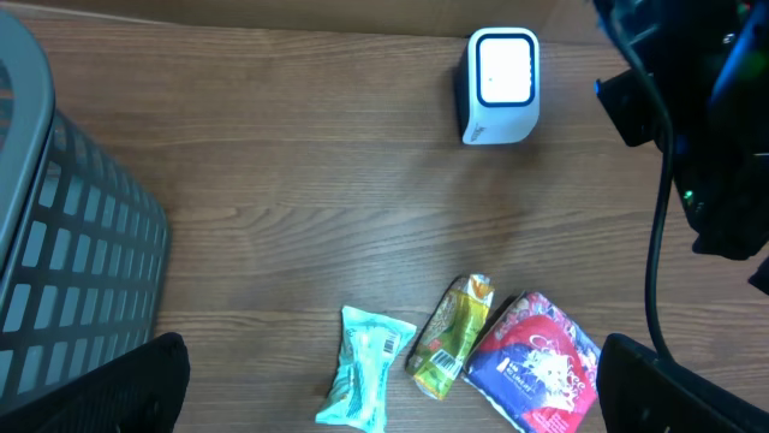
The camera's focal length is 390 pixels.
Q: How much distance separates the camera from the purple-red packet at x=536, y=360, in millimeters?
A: 407 millimeters.
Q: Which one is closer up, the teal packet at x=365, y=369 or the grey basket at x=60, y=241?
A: The grey basket.
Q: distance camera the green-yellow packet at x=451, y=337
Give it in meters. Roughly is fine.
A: 0.42 meters.
